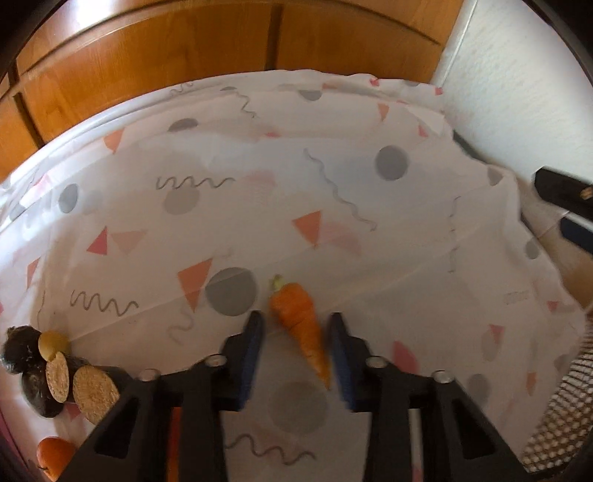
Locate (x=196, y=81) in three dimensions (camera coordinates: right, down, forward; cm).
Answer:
(-13.3, -24.1, 21.7)

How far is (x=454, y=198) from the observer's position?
17.8 centimetres

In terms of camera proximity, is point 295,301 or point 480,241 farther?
point 480,241

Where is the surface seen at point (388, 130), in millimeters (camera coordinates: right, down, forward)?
(117, -159, 233)

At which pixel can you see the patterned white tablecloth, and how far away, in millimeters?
(333, 207), 169 millimeters

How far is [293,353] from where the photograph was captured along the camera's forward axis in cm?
11.7

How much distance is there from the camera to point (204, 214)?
0.152 meters

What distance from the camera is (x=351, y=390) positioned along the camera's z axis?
6.6 cm

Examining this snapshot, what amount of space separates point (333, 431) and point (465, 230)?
0.208 m

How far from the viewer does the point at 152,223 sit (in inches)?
5.65

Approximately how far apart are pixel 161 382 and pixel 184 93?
316 mm

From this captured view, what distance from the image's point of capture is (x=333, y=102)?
0.675ft

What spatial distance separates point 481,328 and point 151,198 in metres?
0.293

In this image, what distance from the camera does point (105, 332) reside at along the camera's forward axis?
0.103 meters

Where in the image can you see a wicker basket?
(556, 419)

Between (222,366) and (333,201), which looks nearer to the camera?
(222,366)

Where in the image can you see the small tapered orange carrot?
[297,319]

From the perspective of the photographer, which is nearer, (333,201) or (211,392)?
(211,392)

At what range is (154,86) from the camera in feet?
0.647

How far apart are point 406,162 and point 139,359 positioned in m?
0.241
